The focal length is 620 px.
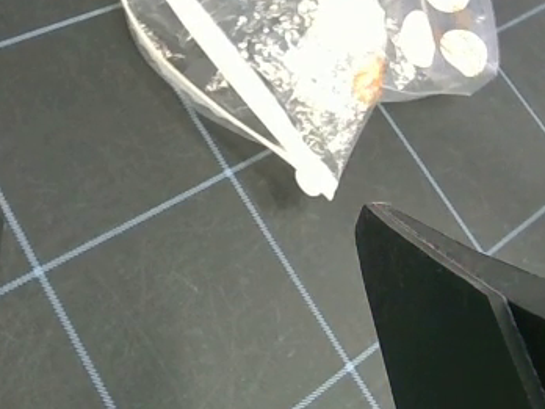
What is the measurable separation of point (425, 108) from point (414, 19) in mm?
68

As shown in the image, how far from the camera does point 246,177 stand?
31.2 cm

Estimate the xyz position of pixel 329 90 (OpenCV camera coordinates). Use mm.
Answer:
(27, -55, 295)

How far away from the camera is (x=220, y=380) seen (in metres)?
0.275

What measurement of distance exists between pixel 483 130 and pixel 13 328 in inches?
11.49

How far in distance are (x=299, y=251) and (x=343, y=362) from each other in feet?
0.181

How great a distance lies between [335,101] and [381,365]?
5.04 inches

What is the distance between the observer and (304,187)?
29.6cm

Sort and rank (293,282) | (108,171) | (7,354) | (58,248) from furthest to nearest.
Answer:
(293,282) → (108,171) → (58,248) → (7,354)

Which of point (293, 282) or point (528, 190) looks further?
point (528, 190)

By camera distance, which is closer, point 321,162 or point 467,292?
point 467,292

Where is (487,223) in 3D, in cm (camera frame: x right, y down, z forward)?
(12.1, 1.0, 36.8)

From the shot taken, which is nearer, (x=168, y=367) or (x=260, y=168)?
(x=168, y=367)

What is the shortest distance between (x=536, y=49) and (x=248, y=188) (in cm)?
25.3

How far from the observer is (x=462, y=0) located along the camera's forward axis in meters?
0.362

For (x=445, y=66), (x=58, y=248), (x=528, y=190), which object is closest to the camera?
(x=58, y=248)

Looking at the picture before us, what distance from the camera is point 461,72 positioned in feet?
1.134

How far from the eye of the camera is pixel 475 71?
1.149ft

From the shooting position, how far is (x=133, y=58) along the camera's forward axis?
12.13 inches

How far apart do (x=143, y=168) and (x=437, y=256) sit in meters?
0.201

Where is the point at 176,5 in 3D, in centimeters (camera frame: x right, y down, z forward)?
(-4.6, -9.5, 28.4)

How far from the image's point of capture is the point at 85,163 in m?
0.279

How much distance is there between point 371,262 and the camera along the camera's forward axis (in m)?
0.147
